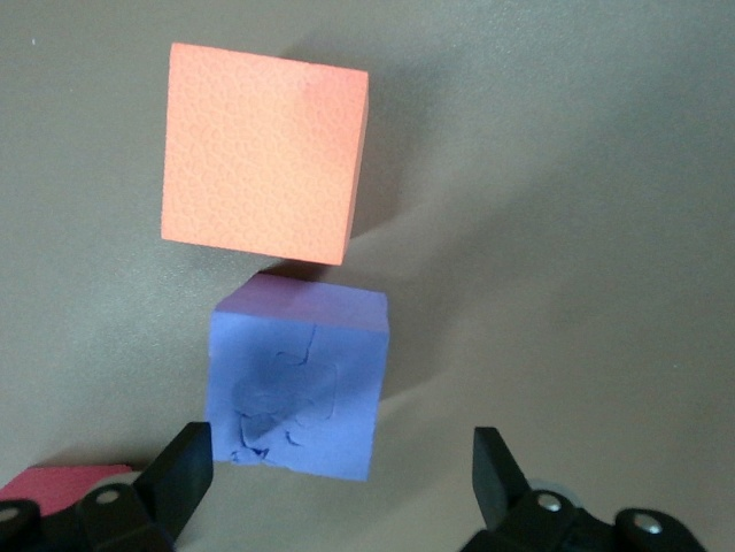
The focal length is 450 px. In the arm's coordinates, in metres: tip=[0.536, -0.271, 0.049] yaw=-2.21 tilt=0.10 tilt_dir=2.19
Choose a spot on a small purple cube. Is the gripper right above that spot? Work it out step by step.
Small purple cube: at (295, 391)
Spot straight below the gripper: (343, 449)
Gap right in the picture ~ -0.016 m
Gap up in the picture ~ 0.024 m
Picture right, in the arm's axes = (cos(yaw), sin(yaw)) = (cos(-2.21), sin(-2.21)) = (-0.597, -0.803)
Picture up, in the arm's axes = (-sin(yaw), cos(yaw)) = (0.803, -0.597)
Move = gap right * picture right + gap up * picture up = -0.016 * (-0.597, -0.803) + 0.024 * (0.803, -0.597) = (0.029, -0.001) m
Goal = tip + move = (0.536, -0.271) + (0.029, -0.001) = (0.565, -0.272) m
Length of the move = sqrt(0.029**2 + (-0.001)**2) = 0.029 m
Lined up (within 0.02 m)? 0.029 >= 0.02, so no
